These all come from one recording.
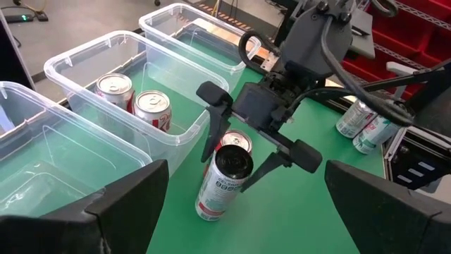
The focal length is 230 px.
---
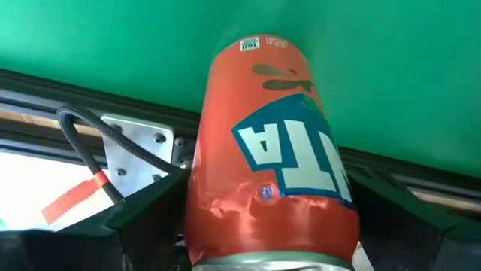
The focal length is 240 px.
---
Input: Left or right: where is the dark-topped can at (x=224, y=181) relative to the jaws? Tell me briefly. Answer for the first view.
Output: Pretty sure it's left.
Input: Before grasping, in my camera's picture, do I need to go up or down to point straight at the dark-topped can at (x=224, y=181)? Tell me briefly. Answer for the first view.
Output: Down, in the image.
